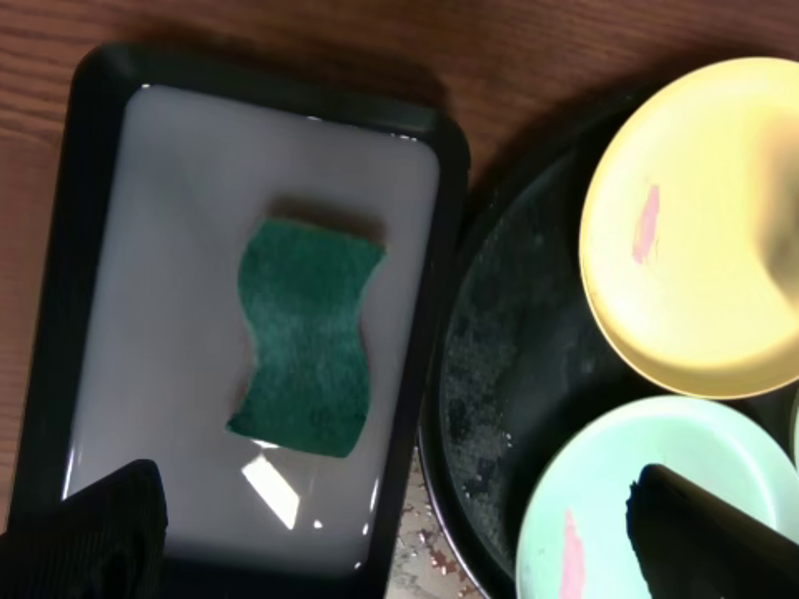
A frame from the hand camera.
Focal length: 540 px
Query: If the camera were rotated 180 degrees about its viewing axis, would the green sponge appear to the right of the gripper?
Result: Yes.
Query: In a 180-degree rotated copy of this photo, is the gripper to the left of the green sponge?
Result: Yes.
